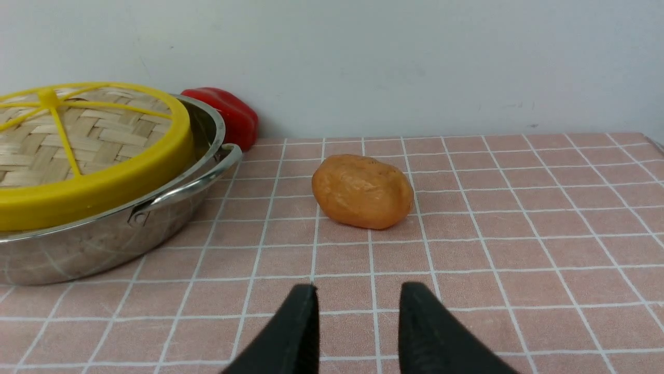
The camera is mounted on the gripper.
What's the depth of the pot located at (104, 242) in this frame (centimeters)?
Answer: 32.1 cm
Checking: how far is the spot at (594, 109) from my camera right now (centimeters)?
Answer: 52.0 cm
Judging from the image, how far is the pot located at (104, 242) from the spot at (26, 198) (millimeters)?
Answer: 53 mm
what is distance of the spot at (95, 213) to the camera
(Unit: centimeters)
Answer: 32.2 cm
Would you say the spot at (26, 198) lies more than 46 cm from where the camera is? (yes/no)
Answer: No
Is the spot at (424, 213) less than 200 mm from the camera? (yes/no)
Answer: No
